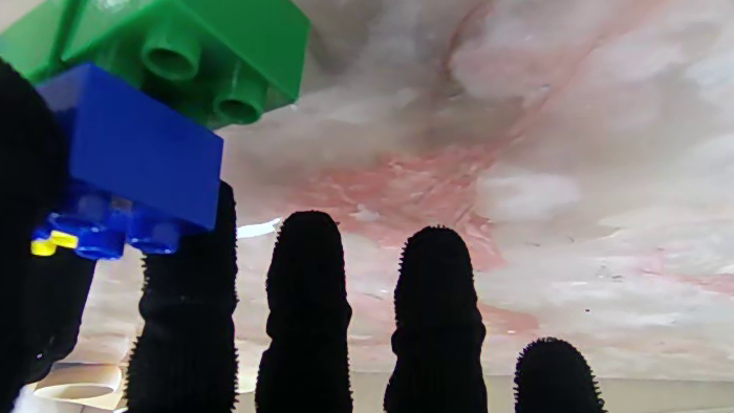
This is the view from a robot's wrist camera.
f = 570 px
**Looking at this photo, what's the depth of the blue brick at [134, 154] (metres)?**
Seen from the camera, the blue brick at [134, 154] lies at a depth of 0.091 m.

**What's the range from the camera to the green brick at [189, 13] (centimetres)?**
Along the camera's viewing axis, the green brick at [189, 13] is 8.8 cm out.

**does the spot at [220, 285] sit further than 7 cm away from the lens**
Yep

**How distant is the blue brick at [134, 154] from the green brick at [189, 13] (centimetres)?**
The distance from the green brick at [189, 13] to the blue brick at [134, 154] is 2.4 cm.

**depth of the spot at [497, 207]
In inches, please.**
Measured from the camera, the spot at [497, 207] is 7.6 in away.

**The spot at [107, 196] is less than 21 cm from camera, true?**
Yep

